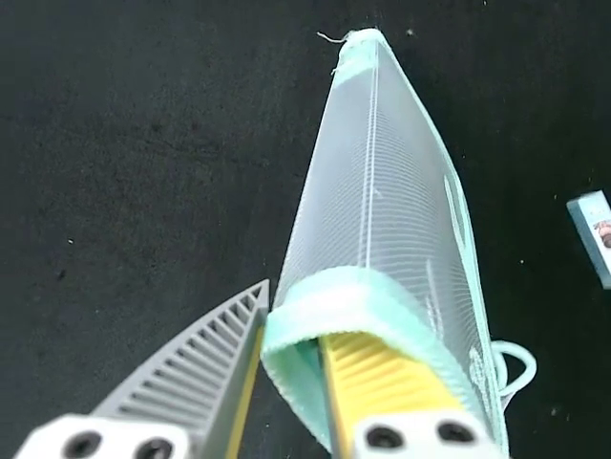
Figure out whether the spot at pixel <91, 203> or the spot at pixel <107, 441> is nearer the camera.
The spot at pixel <107, 441>.
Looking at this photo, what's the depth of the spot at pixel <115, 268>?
297 millimetres.
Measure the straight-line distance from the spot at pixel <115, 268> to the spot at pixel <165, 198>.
58 millimetres.
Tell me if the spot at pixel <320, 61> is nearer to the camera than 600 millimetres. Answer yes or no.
Yes.
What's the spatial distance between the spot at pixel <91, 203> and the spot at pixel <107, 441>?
262 millimetres.
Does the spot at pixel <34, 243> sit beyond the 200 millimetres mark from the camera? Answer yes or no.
Yes.
